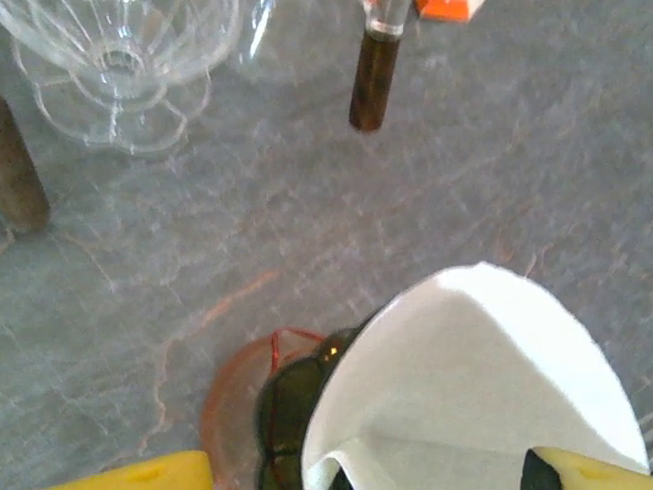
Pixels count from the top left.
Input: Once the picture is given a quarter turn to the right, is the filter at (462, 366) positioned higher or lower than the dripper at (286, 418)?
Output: Lower
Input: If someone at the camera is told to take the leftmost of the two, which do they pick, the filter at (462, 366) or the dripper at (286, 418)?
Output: The dripper
